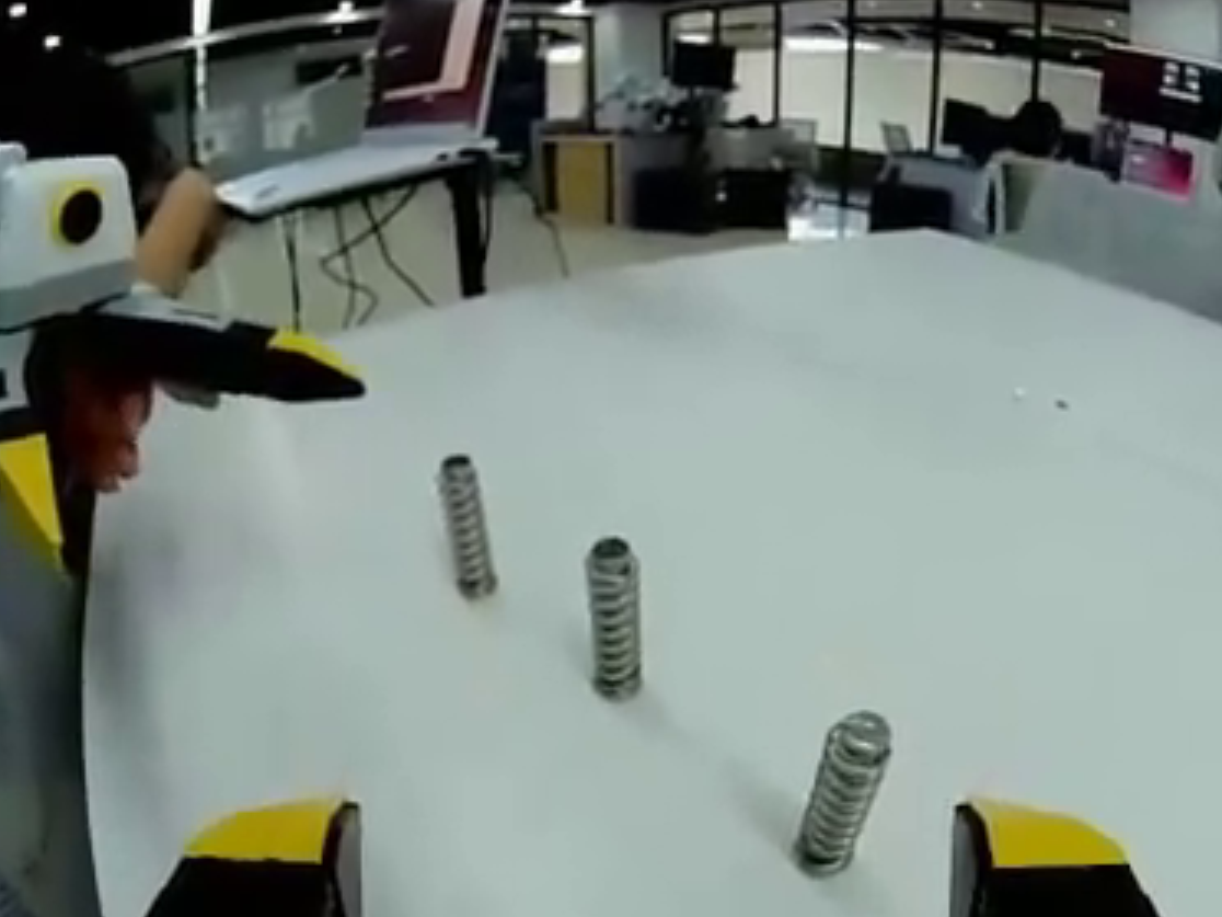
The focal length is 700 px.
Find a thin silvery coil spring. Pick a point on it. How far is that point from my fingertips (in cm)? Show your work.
Where the fingertips would meet: pixel (649, 831), depth ≈ 12.5 cm
Thin silvery coil spring: pixel (454, 481), depth ≈ 26.3 cm
Forward = object depth - fingertip depth = 26.3 - 12.5 = 13.8 cm
Right of the fingertips ≈ -7.1 cm
Down from the fingertips ≈ -7.4 cm
Distance = √(forward² + right² + down²) = √(13.8² + (-7.1)² + (-7.4)²) = 17.2 cm
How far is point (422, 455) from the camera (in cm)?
38.6
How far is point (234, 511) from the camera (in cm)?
34.0
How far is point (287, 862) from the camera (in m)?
0.065
